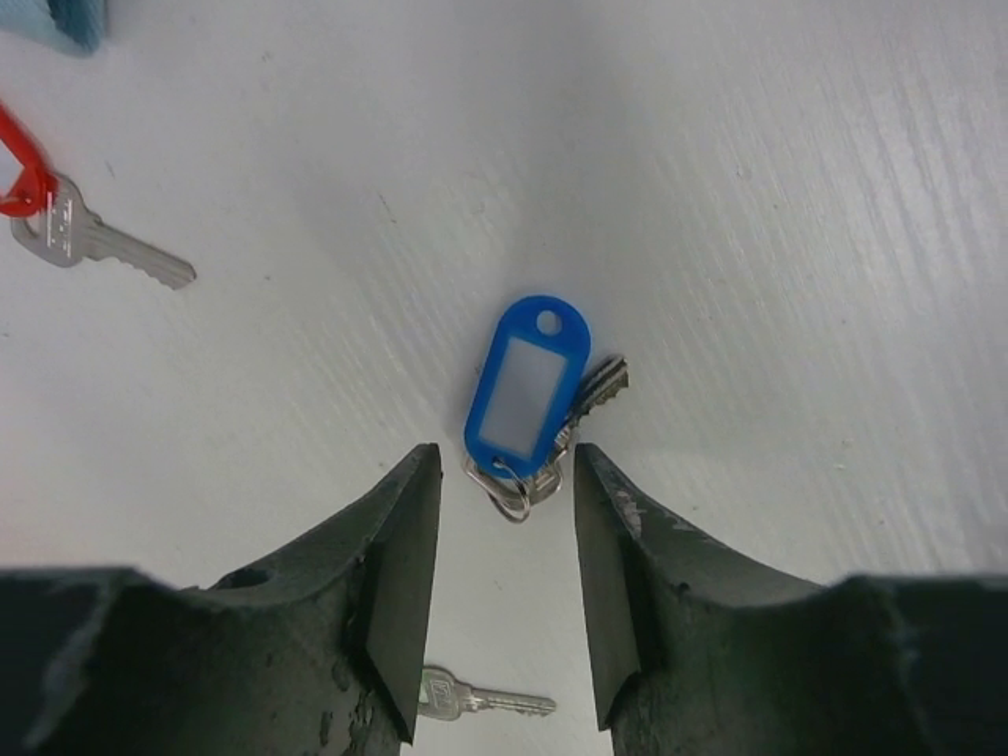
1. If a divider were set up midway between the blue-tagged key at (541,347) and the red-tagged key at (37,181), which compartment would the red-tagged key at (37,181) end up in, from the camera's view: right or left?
left
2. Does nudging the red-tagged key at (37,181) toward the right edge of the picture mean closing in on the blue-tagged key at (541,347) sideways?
yes
